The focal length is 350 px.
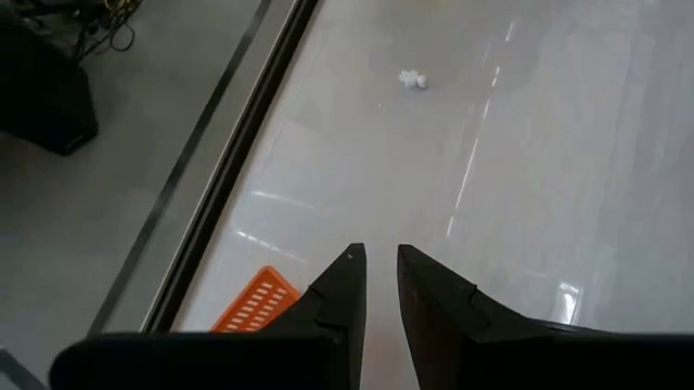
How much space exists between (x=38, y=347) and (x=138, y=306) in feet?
1.919

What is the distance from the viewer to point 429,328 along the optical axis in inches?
2.96

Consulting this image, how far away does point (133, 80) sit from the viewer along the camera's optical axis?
6.921 feet

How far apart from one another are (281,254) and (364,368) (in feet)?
0.478

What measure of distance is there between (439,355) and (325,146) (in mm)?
360

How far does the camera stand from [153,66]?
6.886ft

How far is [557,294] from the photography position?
0.288 meters

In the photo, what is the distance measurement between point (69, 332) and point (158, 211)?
65.2 cm

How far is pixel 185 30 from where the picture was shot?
2.128 metres

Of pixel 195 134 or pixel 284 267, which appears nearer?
pixel 284 267

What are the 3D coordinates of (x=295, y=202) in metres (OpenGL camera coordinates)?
(-0.062, -0.004, -0.402)

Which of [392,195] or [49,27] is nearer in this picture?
[392,195]

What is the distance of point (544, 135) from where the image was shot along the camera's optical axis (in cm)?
33.7

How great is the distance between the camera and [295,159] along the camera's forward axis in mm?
422

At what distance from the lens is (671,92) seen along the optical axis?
1.029 feet

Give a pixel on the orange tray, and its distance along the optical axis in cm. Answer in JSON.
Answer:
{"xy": [253, 301], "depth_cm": 32.6}

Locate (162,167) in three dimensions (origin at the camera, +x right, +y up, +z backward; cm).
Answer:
(-94.0, 15.6, -174.8)

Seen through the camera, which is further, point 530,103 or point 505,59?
point 505,59
